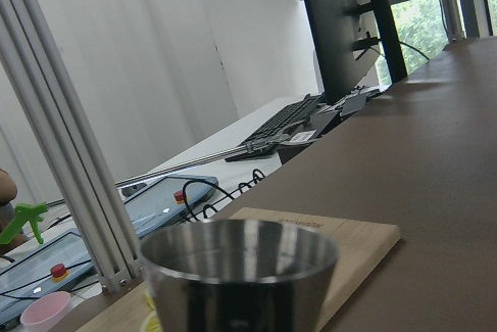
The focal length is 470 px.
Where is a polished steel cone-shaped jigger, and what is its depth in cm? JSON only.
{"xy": [237, 286], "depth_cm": 15.0}
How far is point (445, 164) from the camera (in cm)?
66.2
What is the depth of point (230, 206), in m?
0.766
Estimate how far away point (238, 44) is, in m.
2.590
